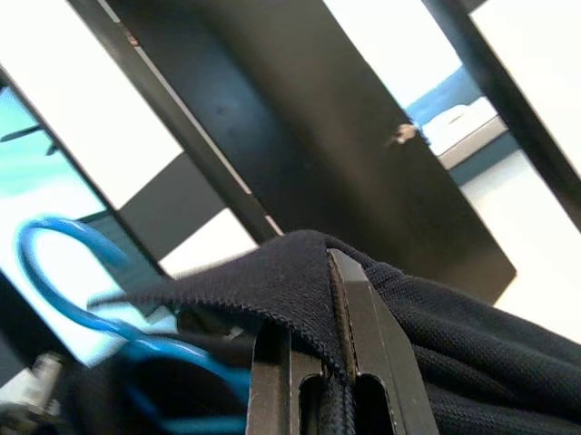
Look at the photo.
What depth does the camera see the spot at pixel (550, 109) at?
0.840m.
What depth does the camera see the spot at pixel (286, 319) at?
0.067m.
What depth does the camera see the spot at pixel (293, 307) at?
0.070m.
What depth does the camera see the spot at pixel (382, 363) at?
0.066m.
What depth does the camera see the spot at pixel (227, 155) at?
1.179m.
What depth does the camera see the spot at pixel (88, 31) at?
1.259m.
